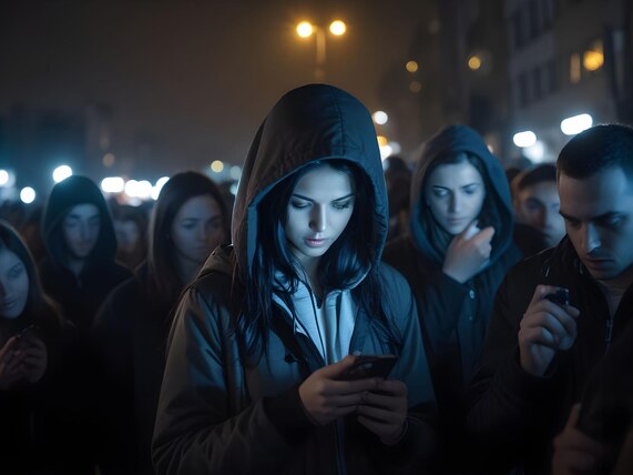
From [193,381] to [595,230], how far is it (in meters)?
1.35

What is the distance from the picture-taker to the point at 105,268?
551 centimetres

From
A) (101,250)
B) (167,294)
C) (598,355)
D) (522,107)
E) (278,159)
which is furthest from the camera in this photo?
(522,107)

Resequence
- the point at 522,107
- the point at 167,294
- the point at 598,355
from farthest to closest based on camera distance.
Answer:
1. the point at 522,107
2. the point at 167,294
3. the point at 598,355

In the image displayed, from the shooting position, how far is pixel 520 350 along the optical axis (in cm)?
221

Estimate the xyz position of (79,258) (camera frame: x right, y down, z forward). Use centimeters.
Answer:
(-182, 16, 554)

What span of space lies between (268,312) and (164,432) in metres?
0.51

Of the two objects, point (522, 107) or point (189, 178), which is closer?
point (189, 178)

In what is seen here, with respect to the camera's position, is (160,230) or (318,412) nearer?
(318,412)

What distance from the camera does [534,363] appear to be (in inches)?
85.5

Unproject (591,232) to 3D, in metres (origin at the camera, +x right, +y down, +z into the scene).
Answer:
(0.85, -0.02, 2.21)

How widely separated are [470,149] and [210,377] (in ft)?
8.79

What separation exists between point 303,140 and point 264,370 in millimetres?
775

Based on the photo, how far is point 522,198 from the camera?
19.6 feet

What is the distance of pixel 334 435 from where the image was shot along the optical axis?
7.91 feet

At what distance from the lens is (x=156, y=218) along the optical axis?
4.90m

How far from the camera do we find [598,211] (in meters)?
2.20

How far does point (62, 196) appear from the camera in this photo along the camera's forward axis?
5.78 m

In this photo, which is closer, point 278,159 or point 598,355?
point 598,355

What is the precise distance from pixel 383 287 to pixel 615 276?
0.86m

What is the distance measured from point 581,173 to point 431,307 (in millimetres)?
1812

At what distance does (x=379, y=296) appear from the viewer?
269cm

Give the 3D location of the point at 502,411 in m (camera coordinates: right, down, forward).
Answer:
(0.60, 0.56, 2.30)
